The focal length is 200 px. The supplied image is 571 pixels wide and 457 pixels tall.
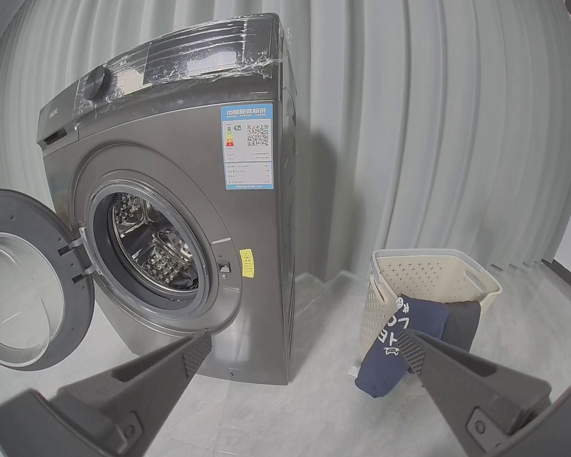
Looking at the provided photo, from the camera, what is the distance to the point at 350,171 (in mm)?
796

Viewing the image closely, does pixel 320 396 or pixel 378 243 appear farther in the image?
pixel 378 243

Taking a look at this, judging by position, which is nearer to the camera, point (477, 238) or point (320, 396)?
point (320, 396)

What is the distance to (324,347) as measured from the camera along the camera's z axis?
0.65 metres

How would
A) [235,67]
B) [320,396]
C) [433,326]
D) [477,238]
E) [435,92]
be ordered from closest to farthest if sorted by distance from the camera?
[235,67]
[433,326]
[320,396]
[435,92]
[477,238]

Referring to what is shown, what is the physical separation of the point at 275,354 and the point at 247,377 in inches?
7.22

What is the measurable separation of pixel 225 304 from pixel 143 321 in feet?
0.97

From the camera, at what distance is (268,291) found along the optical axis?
34.2 centimetres

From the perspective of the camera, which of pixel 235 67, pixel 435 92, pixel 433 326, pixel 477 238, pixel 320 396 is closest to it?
pixel 235 67

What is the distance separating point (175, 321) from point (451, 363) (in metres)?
0.53

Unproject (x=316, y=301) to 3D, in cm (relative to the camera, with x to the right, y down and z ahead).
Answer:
(14.1, 33.5, 87.2)

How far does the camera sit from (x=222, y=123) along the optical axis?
234mm

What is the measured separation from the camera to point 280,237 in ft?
0.98

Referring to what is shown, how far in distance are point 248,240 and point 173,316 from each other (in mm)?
305

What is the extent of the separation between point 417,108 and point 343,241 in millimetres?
692

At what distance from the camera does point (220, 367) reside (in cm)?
49.0

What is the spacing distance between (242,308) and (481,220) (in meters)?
1.19

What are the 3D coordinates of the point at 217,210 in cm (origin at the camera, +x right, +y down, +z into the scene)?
(-10.1, -2.7, 28.8)

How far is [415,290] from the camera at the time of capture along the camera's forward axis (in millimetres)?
642

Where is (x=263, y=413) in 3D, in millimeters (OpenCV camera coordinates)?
(-74, 532, 441)

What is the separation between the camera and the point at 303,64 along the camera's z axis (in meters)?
0.63

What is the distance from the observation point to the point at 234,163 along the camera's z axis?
10.05 inches

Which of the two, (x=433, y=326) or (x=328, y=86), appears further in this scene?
(x=328, y=86)
